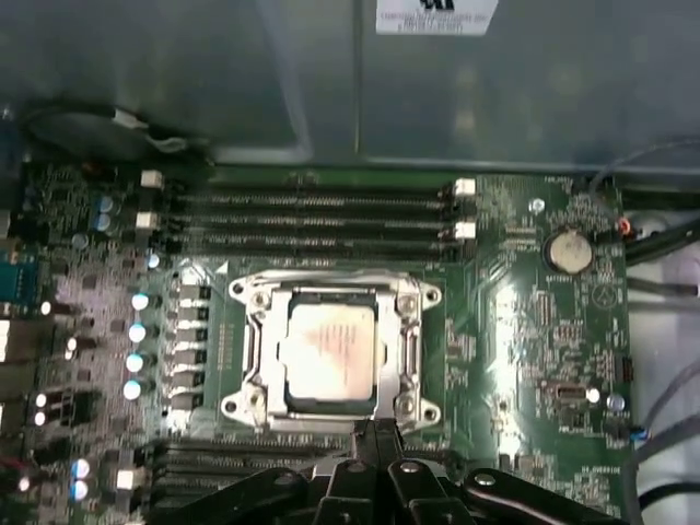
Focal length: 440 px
Of the spot at column 255, row 248 and the spot at column 282, row 79, the camera is farther from the spot at column 255, row 248.
Seen from the camera, the spot at column 275, row 43 lies at a depth of 12.7 cm.
In this photo, of the spot at column 230, row 444 and the spot at column 388, row 494, the one closer to the camera is the spot at column 388, row 494.
Looking through the camera, the spot at column 278, row 473 is about 10.7 cm away.
The camera depth at the spot at column 129, row 287 is 21.3 cm.
